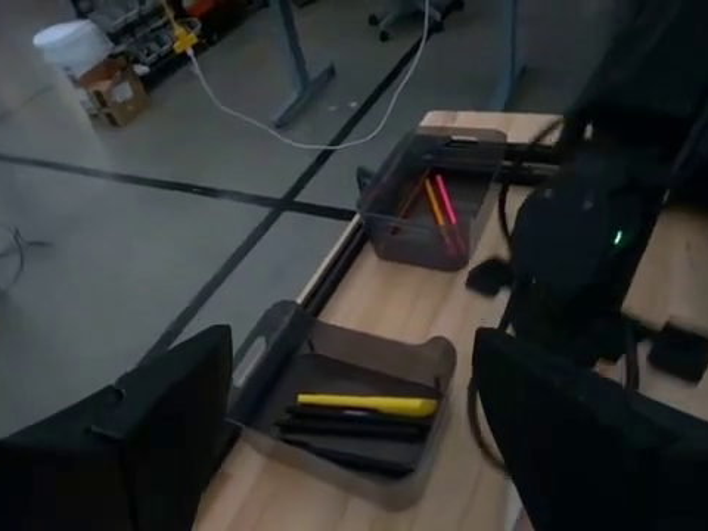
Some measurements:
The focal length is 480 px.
pixel [182, 328] compared to pixel [494, 304], nearer:
pixel [494, 304]
pixel [546, 58] compared to pixel [693, 459], nearer:
pixel [693, 459]
pixel [272, 348] compared to pixel [46, 101], nearer:
pixel [272, 348]
